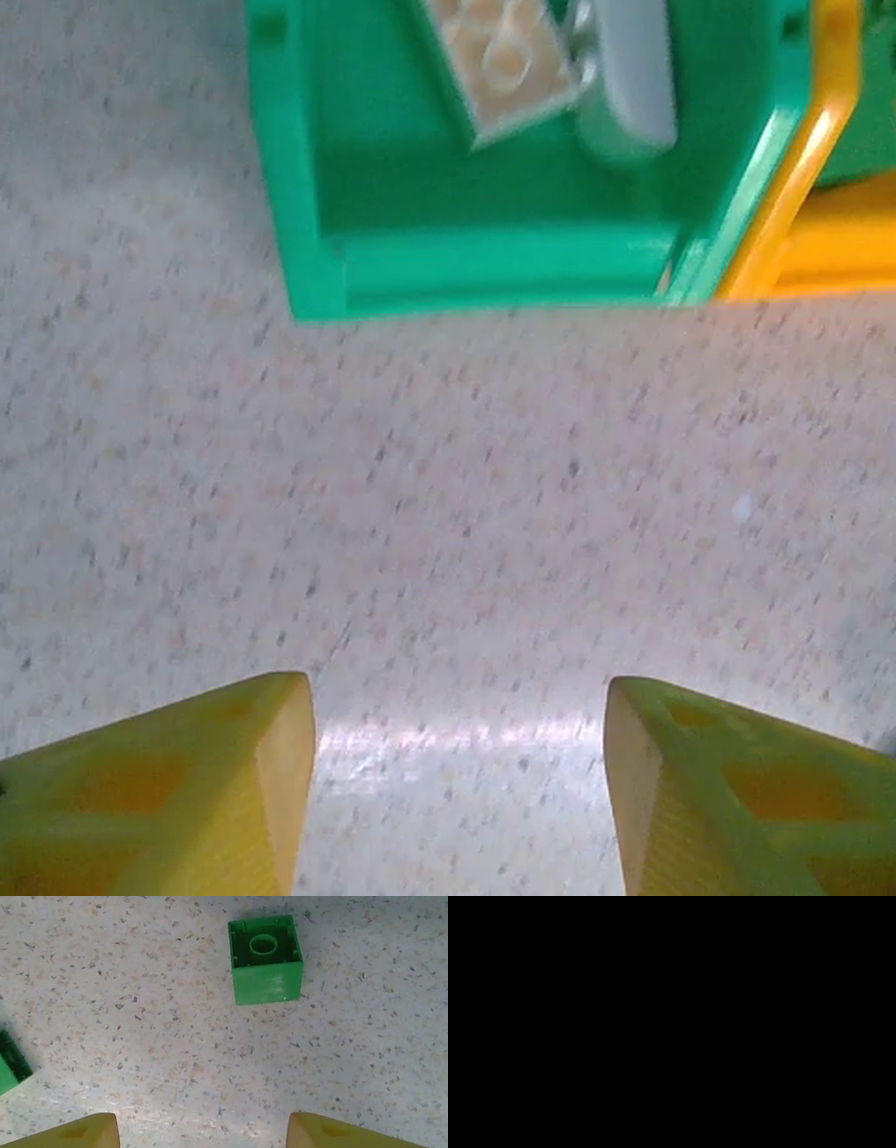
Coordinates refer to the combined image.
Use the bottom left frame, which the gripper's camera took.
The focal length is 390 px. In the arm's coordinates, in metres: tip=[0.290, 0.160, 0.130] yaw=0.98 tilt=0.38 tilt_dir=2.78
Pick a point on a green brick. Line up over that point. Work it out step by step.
Green brick: pixel (266, 958)
Spot straight below the gripper: (220, 1033)
Offset right in the picture ≈ 0.022 m
Offset up in the picture ≈ 0.040 m
Picture right, in the arm's axes = (cos(yaw), sin(yaw)) = (cos(0.98), sin(0.98)) = (0.557, 0.830)
Picture up, in the arm's axes = (-sin(yaw), cos(yaw)) = (-0.830, 0.557)
Move = offset right × picture right + offset up × picture up = 0.022 × (0.557, 0.830) + 0.040 × (-0.830, 0.557) = (-0.021, 0.041) m
Goal = tip + move = (0.290, 0.160) + (-0.021, 0.041) = (0.269, 0.201) m
Distance to move = √((-0.021)² + 0.041²) = 0.046 m
Lined up to begin with (within 0.02 m)? 0.046 ≥ 0.02, so no
